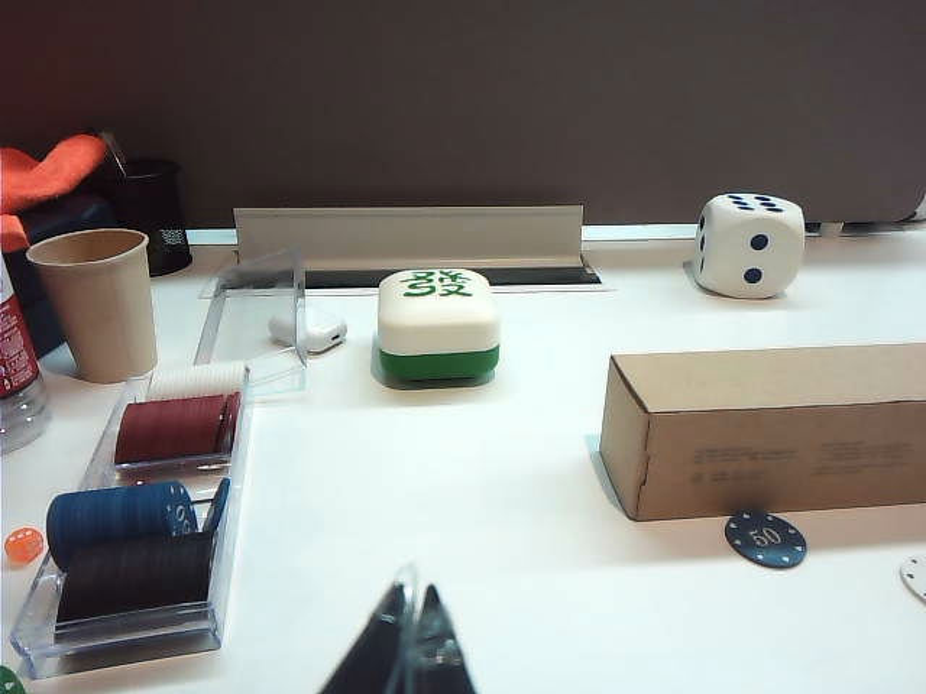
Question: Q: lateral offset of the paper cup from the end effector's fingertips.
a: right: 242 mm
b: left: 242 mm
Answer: b

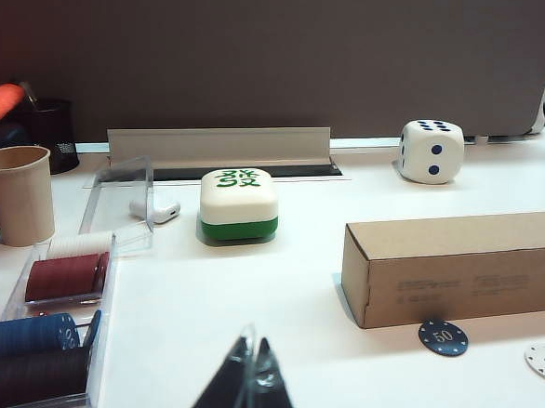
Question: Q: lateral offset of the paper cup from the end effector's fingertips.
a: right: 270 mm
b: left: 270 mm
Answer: b

